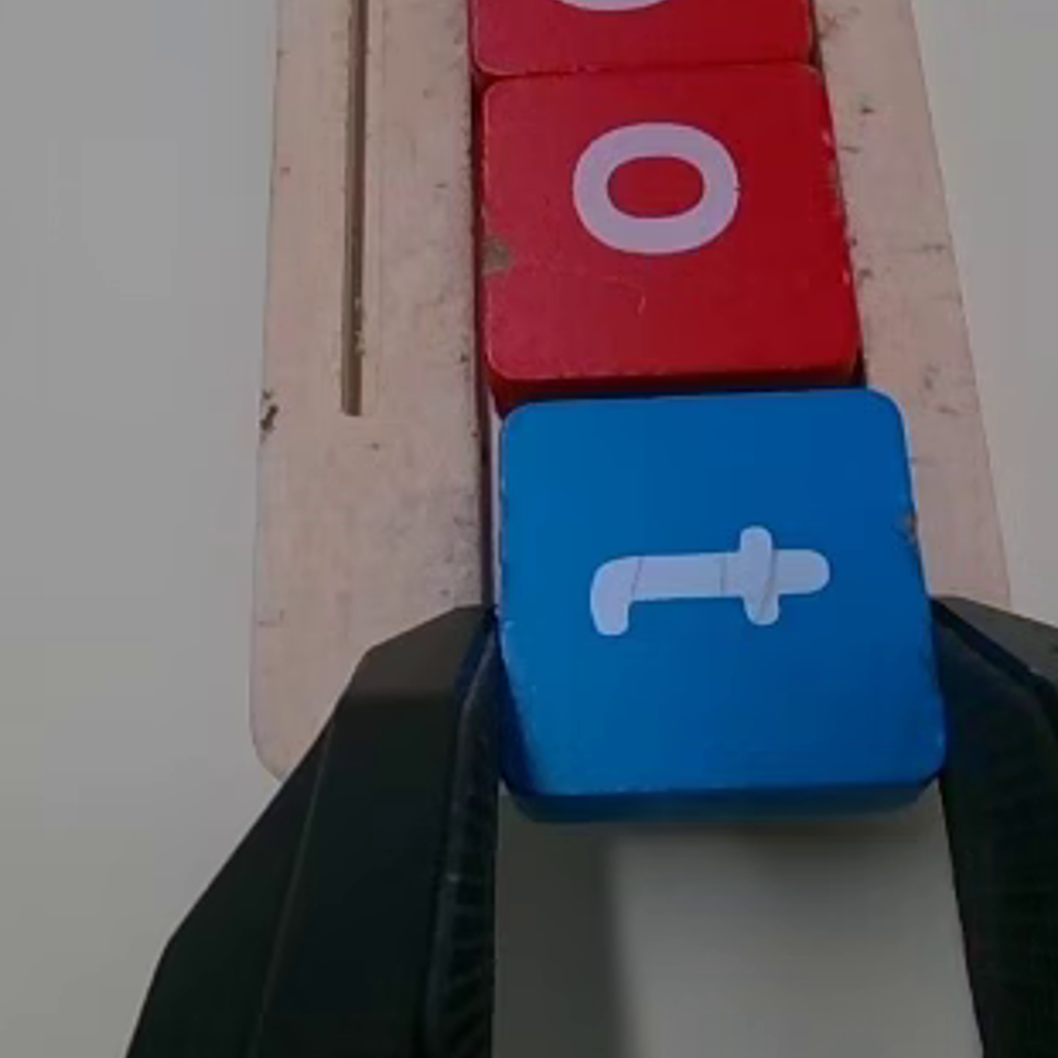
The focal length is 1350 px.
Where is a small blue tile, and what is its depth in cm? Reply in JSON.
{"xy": [715, 616], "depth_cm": 9.4}
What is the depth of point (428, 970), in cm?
6.3
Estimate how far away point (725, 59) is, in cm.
11.7
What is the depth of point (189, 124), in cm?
13.2
